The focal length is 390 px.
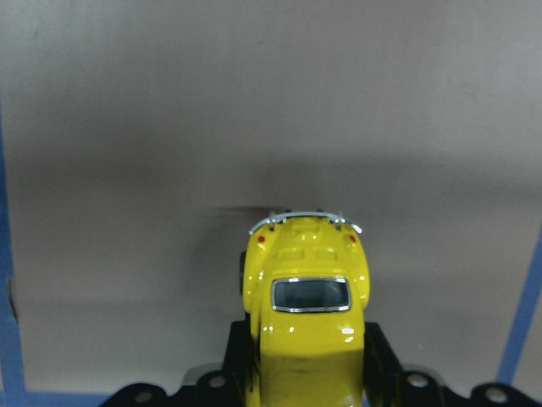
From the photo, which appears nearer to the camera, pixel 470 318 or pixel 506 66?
pixel 506 66

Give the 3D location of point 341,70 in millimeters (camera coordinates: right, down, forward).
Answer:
(27, -54, 160)

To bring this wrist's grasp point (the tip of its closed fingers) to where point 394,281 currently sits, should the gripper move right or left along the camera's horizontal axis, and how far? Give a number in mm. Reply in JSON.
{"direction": "right", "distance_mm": 46}

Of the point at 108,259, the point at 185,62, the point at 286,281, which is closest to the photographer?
the point at 286,281

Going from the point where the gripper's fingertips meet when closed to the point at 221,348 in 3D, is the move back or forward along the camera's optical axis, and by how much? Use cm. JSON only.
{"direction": "forward", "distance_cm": 3.2}

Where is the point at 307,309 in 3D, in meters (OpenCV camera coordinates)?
(0.010, 0.034, 0.124)

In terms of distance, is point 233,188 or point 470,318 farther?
point 470,318

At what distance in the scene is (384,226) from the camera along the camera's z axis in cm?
18.0

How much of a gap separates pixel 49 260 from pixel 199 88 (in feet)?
0.331

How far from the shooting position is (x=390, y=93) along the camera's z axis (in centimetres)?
16.4

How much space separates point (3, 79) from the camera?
0.497ft

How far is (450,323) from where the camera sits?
0.649 feet

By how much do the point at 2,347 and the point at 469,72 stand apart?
24.4cm

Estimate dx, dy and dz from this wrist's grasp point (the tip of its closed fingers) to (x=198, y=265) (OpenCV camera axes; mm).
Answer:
(-47, -30, 19)

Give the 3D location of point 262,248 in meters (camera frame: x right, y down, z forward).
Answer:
(-0.004, 0.016, 0.135)

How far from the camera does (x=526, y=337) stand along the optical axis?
204 millimetres

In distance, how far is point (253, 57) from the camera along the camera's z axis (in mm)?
156

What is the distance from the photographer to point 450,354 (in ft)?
0.667

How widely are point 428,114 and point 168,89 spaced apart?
10.9 centimetres

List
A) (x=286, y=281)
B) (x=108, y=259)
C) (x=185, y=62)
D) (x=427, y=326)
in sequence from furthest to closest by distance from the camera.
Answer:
(x=427, y=326) → (x=108, y=259) → (x=185, y=62) → (x=286, y=281)

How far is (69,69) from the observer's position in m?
0.152

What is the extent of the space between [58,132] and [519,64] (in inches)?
7.60

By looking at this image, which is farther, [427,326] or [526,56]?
[427,326]

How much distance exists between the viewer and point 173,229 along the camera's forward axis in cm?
17.3

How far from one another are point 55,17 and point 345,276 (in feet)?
0.468

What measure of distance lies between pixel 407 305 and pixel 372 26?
12.9cm

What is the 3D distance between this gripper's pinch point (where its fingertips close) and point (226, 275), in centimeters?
4.7
